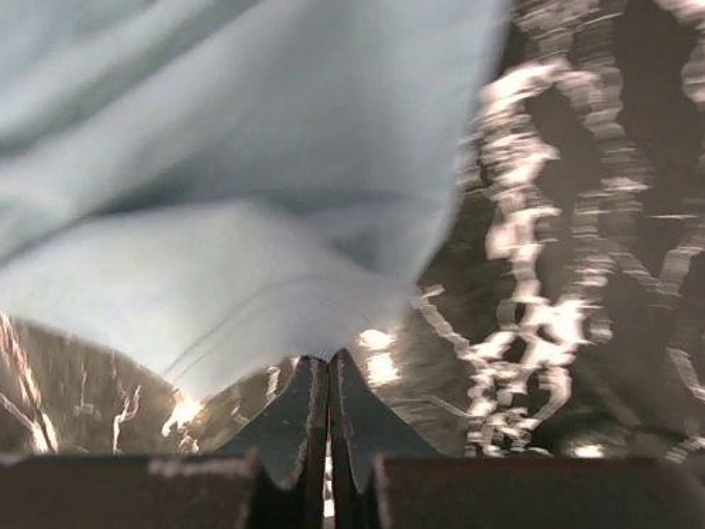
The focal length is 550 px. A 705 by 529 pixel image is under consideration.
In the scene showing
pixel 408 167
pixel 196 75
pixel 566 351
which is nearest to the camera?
pixel 196 75

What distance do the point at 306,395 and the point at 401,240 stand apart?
0.531 feet

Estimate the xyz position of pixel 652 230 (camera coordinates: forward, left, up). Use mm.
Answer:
(266, -142, 16)

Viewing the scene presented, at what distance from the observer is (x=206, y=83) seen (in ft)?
0.76

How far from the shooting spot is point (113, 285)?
9.89 inches

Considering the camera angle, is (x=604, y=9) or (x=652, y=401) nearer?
(x=604, y=9)

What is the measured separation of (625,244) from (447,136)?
0.10 meters

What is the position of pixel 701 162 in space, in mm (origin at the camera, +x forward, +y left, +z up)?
(258, -160, 46)

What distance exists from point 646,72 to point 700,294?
11.1cm

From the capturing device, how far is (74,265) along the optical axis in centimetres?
24.6

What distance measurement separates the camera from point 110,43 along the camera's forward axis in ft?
0.74

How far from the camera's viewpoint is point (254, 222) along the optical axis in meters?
0.25

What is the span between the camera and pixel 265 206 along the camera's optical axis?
0.825 feet

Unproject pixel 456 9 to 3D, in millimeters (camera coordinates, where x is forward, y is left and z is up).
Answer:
(236, -43, 106)

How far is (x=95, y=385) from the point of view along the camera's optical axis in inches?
10.85

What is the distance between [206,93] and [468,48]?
0.11 metres

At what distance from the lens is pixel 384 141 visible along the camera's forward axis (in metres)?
0.25

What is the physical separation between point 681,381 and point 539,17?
0.20 metres

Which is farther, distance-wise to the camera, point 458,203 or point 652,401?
point 652,401

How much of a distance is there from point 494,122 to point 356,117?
6.1cm

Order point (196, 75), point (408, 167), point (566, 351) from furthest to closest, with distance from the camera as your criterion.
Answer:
1. point (566, 351)
2. point (408, 167)
3. point (196, 75)

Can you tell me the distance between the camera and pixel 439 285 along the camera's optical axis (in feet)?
0.88
